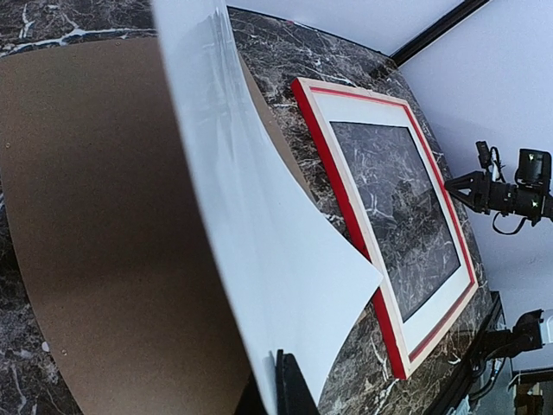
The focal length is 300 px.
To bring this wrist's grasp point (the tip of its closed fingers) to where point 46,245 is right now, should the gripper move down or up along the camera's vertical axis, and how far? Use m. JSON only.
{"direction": "up", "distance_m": 0.025}

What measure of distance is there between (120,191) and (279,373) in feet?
0.694

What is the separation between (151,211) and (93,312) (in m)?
0.098

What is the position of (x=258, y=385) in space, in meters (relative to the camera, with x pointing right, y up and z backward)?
(-0.003, -0.047, -0.070)

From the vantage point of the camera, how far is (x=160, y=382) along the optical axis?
0.196 metres

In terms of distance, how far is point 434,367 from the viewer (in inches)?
14.89

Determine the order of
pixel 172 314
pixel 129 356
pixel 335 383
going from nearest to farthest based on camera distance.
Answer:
pixel 129 356
pixel 172 314
pixel 335 383

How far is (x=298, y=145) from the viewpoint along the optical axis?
367 millimetres

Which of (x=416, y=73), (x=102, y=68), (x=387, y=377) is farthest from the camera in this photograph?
(x=416, y=73)

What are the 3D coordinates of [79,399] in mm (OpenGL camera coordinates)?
(-140, -141, -156)

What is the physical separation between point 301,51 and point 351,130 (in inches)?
6.43

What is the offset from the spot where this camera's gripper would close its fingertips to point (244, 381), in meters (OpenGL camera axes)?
(-0.024, -0.099, -0.139)

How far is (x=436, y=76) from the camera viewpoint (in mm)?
681

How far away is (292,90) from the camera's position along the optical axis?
40.0cm

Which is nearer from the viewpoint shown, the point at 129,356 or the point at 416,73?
the point at 129,356

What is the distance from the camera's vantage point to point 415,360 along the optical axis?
1.095ft

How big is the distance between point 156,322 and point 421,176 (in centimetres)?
52.2

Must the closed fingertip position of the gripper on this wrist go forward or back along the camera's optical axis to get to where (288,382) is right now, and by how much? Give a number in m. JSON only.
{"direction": "back", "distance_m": 0.022}

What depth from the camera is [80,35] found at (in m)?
0.252

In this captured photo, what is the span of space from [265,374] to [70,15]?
409 mm

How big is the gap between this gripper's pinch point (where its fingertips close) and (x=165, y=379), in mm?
159

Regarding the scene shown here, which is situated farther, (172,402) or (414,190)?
(414,190)

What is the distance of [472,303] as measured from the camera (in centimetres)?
50.9

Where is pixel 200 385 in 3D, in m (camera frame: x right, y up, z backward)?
(-0.057, -0.146, -0.211)

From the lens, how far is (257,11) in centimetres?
45.4

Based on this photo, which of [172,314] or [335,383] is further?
[335,383]

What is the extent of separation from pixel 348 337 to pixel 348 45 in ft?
1.891
